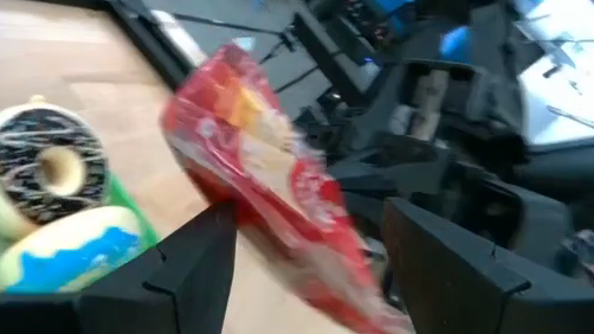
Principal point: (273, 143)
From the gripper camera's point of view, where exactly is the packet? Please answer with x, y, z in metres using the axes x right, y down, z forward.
(-0.006, 0.004, 0.098)
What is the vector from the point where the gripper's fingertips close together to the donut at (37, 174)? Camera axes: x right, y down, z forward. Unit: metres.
(-0.142, -0.002, 0.104)
